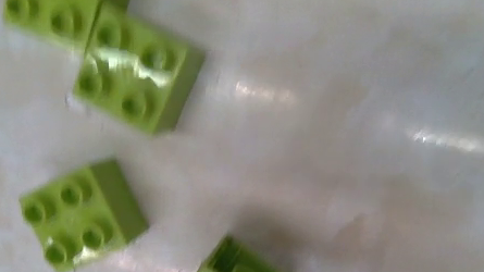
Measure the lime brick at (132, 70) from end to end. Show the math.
True span ~ 3.5 cm
Endpoints: (88, 49), (186, 97)
Span in the image = sqrt((186 - 88)**2 + (97 - 49)**2) = 109 px
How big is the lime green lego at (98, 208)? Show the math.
True span ~ 3.6 cm
Endpoints: (39, 238), (131, 192)
Span in the image = sqrt((131 - 39)**2 + (238 - 192)**2) = 103 px
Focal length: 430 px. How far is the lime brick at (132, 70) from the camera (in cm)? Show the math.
Depth = focal length * true span / span in the image = 430 * 3.5 / 109 = 13.8 cm
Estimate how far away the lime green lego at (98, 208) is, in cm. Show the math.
Depth = focal length * true span / span in the image = 430 * 3.6 / 103 = 15.0 cm
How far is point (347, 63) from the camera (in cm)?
14.4
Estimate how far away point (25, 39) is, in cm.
16.1
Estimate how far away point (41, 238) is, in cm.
15.3
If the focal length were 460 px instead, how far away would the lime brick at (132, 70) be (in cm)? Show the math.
Depth = focal length * true span / span in the image = 460 * 3.5 / 109 = 14.8 cm
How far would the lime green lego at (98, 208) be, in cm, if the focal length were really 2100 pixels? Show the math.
Depth = focal length * true span / span in the image = 2100 * 3.6 / 103 = 73.4 cm
